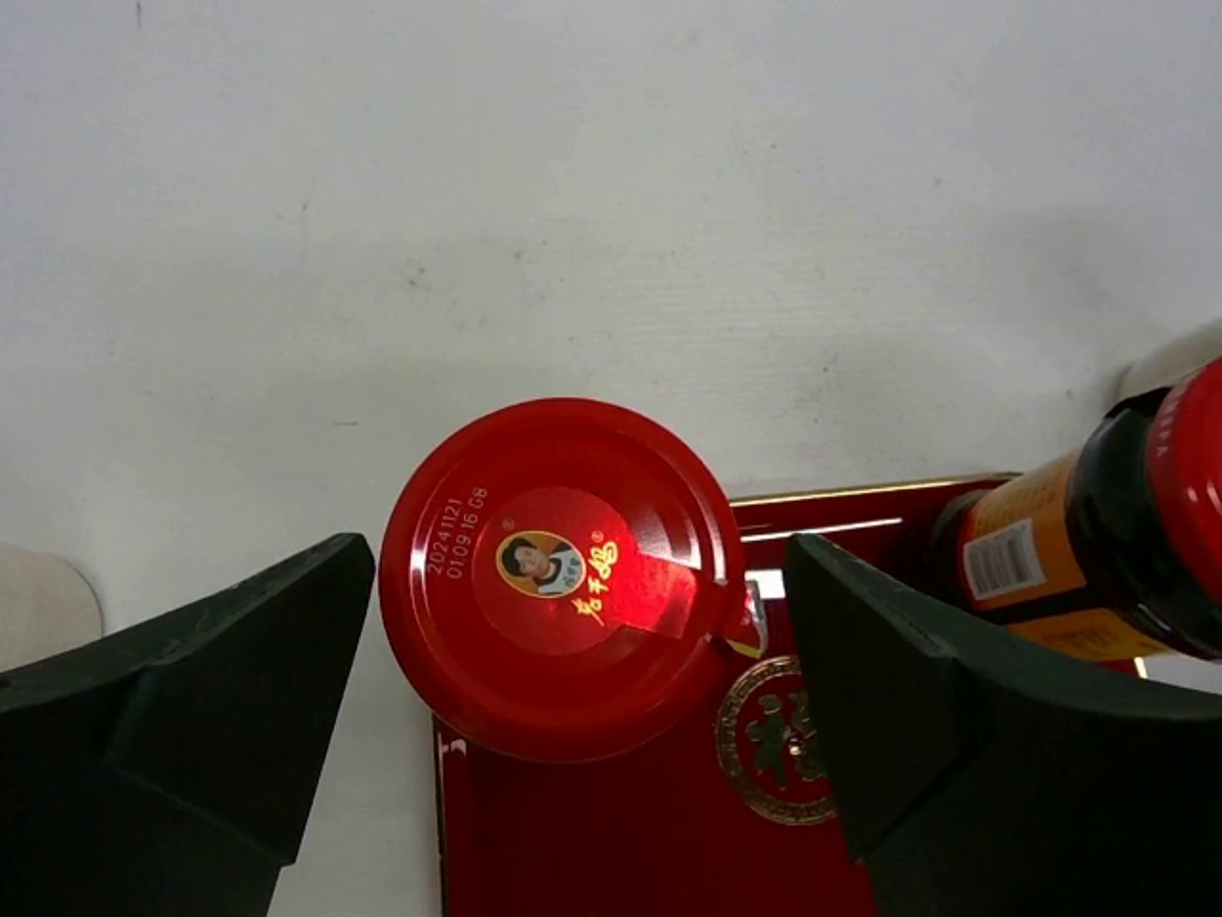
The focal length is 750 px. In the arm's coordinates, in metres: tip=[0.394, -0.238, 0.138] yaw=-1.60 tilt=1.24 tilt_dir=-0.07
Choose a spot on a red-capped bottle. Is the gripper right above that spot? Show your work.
Red-capped bottle: pixel (516, 574)
Spot straight below the gripper: (573, 552)
Error right in the picture ≈ -0.011 m
Error up in the picture ≈ -0.008 m
Picture right, in the arm's axes = (cos(yaw), sin(yaw)) = (cos(-1.60), sin(-1.60)) = (-0.029, -1.000)
Picture up, in the arm's axes = (-sin(yaw), cos(yaw)) = (1.000, -0.029)
Move = error right · picture right + error up · picture up = -0.011 · (-0.029, -1.000) + (-0.008) · (1.000, -0.029) = (-0.008, 0.011) m
Goal = tip + move = (0.394, -0.238) + (-0.008, 0.011) = (0.386, -0.227) m
Distance to move = √((-0.008)² + 0.011²) = 0.014 m
Lined up (within 0.02 m)? 0.014 < 0.02, so yes
